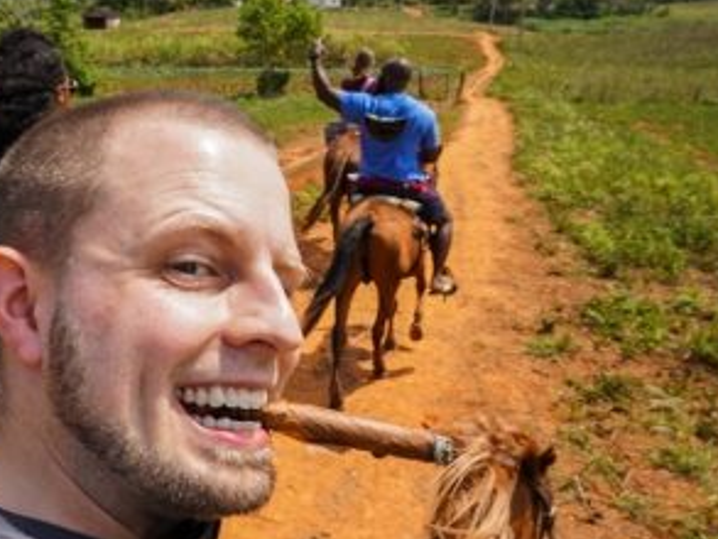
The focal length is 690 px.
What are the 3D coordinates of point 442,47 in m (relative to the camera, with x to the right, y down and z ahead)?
(6.30, -17.63, 56.84)

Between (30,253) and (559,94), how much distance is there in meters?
34.6

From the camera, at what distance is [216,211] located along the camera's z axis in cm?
130

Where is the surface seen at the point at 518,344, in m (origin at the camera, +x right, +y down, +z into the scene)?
(1.77, 0.86, 8.15)

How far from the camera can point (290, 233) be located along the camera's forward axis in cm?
146

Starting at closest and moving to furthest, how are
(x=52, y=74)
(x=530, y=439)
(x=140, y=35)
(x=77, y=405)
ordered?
1. (x=77, y=405)
2. (x=530, y=439)
3. (x=52, y=74)
4. (x=140, y=35)

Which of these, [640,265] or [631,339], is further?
[640,265]

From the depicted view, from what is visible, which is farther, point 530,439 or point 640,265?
point 640,265

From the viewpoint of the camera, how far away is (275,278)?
4.59 ft

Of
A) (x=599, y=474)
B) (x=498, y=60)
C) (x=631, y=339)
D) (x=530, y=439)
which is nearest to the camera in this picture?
(x=530, y=439)

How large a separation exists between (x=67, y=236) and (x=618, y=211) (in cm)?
1324

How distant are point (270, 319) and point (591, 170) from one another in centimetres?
1619

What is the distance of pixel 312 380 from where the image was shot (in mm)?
7042

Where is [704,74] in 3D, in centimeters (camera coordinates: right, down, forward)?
(1979, -1130, 4367)

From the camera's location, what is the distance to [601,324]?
861 centimetres

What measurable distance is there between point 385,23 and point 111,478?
252 feet

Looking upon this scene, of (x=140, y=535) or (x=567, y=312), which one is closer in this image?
(x=140, y=535)

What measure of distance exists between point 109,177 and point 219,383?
1.46 ft

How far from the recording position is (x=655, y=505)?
5509mm

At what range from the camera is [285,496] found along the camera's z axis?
5.25 meters

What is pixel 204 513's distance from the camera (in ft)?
3.98

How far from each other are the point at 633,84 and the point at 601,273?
101 ft

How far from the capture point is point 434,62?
50616 mm
